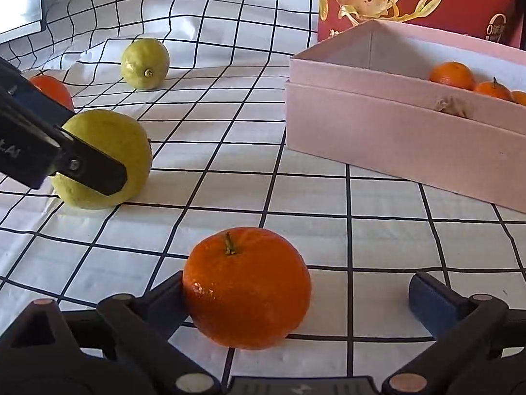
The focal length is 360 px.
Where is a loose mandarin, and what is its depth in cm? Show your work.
Pixel: (246, 286)
Edges: (185, 303), (310, 274)
Apparent size = sqrt((310 - 185)**2 + (303 - 274)**2) = 128 px
Real size ~ 4.3 cm
Distance from the camera = focal length * real size / apparent size = 360 * 4.3 / 128 = 12.1 cm
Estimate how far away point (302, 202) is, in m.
0.211
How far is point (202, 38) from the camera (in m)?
0.417
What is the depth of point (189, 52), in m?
0.421
